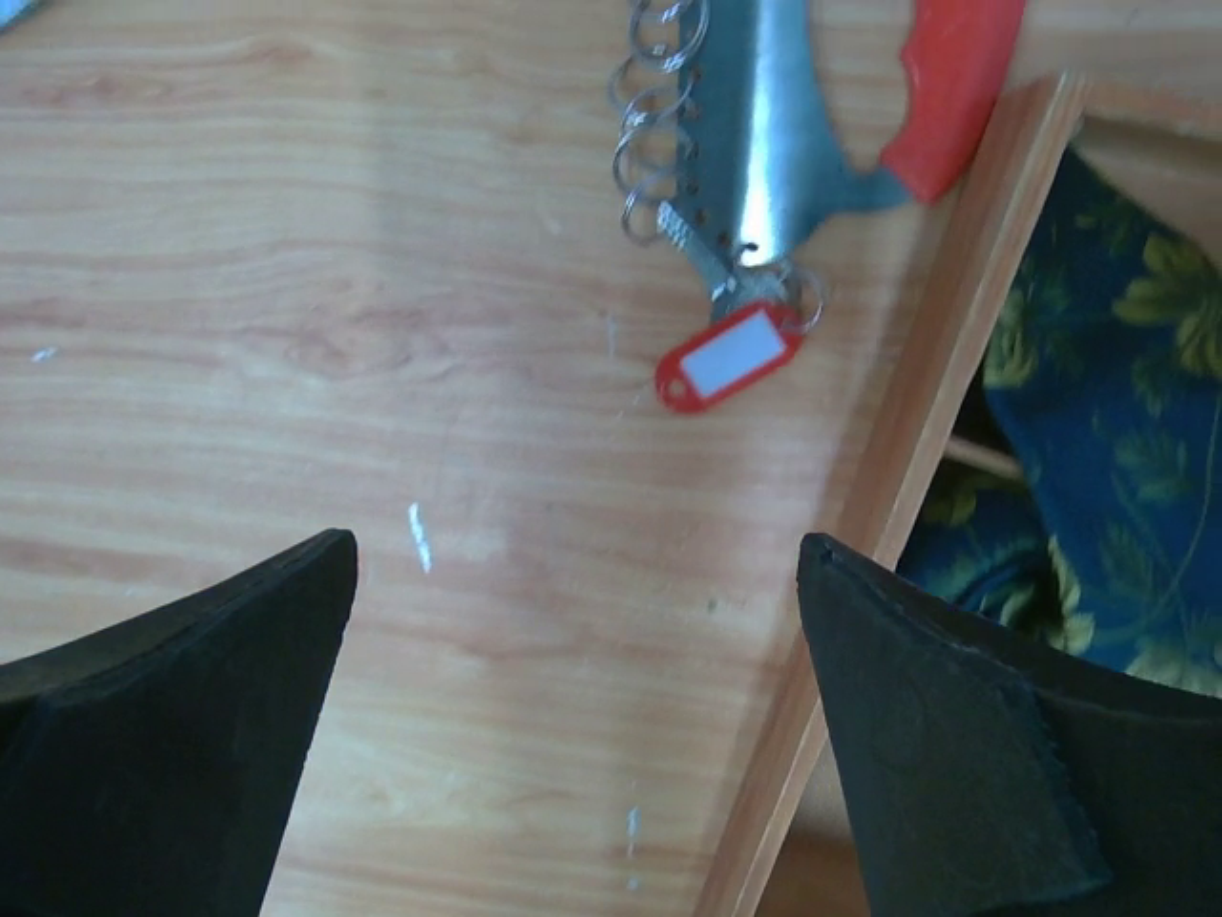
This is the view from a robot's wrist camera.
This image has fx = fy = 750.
For my lab report, what is the width of the red tag at (x=753, y=342)? 0.021m.
How big is the red tag at (x=753, y=342) along its longest side? 0.049m.
How long would a straight line from the red tag at (x=753, y=342) to the red handle at (x=957, y=56) be? 0.092m.
